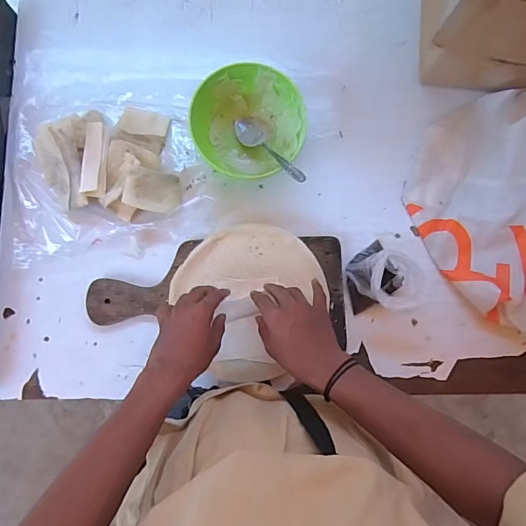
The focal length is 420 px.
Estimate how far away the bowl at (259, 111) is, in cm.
57.9
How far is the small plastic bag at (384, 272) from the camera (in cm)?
57.0
